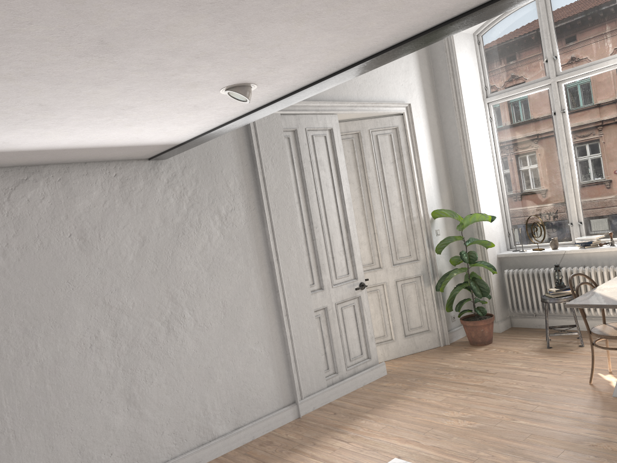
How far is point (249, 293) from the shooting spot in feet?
15.4

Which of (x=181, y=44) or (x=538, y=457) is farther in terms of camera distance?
(x=538, y=457)

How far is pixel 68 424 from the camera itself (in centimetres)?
366

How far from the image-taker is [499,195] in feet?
22.4

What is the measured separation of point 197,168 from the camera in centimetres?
448

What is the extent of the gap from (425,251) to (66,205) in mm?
4062

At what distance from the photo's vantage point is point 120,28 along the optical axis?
5.33ft

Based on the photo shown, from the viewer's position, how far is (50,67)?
1848mm

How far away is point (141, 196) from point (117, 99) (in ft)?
6.00

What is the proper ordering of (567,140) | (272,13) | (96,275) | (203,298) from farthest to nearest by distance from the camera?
(567,140) → (203,298) → (96,275) → (272,13)

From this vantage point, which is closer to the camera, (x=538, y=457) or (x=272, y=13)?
(x=272, y=13)

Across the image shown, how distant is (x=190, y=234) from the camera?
4383mm

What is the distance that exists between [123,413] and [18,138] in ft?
6.98

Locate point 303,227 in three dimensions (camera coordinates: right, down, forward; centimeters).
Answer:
(-4, -8, 523)

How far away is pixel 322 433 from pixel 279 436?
0.38 meters

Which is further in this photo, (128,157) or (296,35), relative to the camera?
(128,157)

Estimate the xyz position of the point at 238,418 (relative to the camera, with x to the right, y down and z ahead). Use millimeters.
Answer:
(-595, 1541, 4528)

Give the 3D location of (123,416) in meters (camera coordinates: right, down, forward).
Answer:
(-1.35, 1.32, 3.91)

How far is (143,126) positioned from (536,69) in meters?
5.04

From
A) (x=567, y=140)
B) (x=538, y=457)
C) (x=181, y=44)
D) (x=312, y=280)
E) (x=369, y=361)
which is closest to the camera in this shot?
(x=181, y=44)

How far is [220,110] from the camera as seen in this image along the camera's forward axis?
2.95m

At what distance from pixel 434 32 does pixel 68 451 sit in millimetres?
3481

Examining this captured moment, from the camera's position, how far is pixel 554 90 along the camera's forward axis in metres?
6.12
